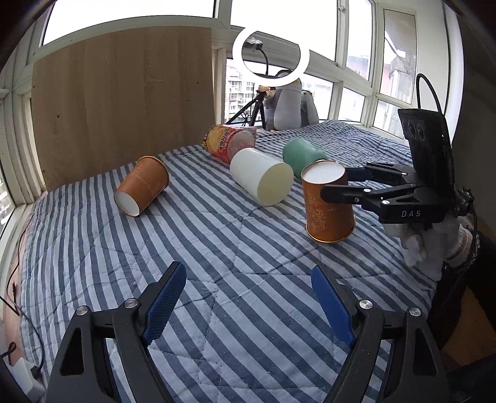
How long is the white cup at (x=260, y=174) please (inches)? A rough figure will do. 4 inches.
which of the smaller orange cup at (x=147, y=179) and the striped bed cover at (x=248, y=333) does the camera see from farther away The smaller orange cup.
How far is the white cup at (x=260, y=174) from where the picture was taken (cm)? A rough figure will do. 26 centimeters.
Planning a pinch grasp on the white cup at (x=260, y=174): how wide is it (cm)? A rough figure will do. 7 centimeters.
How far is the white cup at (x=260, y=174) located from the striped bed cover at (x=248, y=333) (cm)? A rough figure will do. 20 centimeters.
